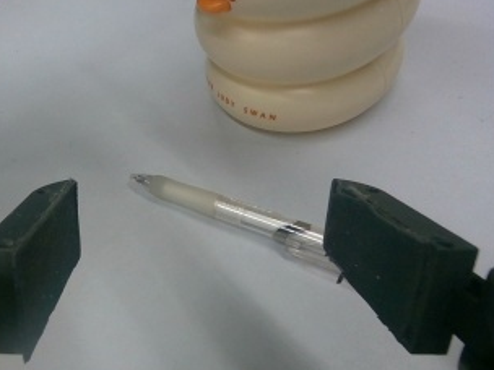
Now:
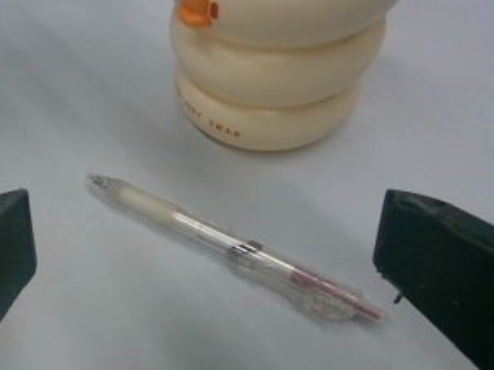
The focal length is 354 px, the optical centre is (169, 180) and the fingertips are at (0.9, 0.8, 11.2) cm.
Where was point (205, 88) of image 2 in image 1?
[235, 75]
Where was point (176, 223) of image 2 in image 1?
[219, 211]
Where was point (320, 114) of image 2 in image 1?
[359, 84]
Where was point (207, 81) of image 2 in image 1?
[235, 68]
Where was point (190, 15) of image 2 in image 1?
[210, 3]
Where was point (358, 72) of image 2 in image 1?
[396, 32]
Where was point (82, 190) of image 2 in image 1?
[126, 190]
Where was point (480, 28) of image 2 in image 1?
out of view
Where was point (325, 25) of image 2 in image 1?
out of view
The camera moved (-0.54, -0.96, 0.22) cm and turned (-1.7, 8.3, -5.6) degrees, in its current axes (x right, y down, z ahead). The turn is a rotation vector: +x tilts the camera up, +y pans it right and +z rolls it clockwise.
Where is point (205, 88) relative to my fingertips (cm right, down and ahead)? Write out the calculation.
Same point in image 1: (235, 75)
Lens distortion: small
Corrected for the turn = (235, 75) rotated by (1.7, -8.3, 5.6) degrees = (194, 70)
Shift in y = 70 - 88 = -18 px
Pixels from centre = 70 - 180 = -110 px
Depth = (focal length × move down - pixels from centre × move ahead) / shift = (354 × (-0.96) - (-110) × 0.22) / (-18) = (-339.84 - (-24.2)) / (-18) = -315.64 / (-18) = 17.5 cm
Right of the camera = (x - centre x) × depth / focal length = (205 - 169) × 17.5 / 354 = 1.8 cm
Down from the camera = (y - centre y) × depth / focal length = (88 - 180) × 17.5 / 354 = -4.5 cm
From the fingertips = (right, down, depth) - fingertips = (1.8, -4.5, 17.5) - (0.9, 0.8, 11.2) = (0.9, -5.3, 6.3) cm
Between the fingers? no
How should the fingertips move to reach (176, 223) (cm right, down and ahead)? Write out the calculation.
Same point in image 1: (219, 211)
Lens distortion: small
Corrected for the turn = (219, 211) rotated by (1.7, -8.3, 5.6) degrees = (165, 202)
Shift in y = 202 - 223 = -21 px
Pixels from centre = 202 - 180 = 22 px
Depth = (focal length × move down - pixels from centre × move ahead) / shift = (354 × (-0.96) - 22 × 0.22) / (-21) = (-339.84 - 4.84) / (-21) = -344.68 / (-21) = 16.4 cm
Right of the camera = (x - centre x) × depth / focal length = (176 - 169) × 16.4 / 354 = 0.3 cm
Down from the camera = (y - centre y) × depth / focal length = (223 - 180) × 16.4 / 354 = 2.0 cm
From the fingertips = (right, down, depth) - fingertips = (0.3, 2.0, 16.4) - (0.9, 0.8, 11.2) = (-0.6, 1.2, 5.2) cm
Between the fingers? no
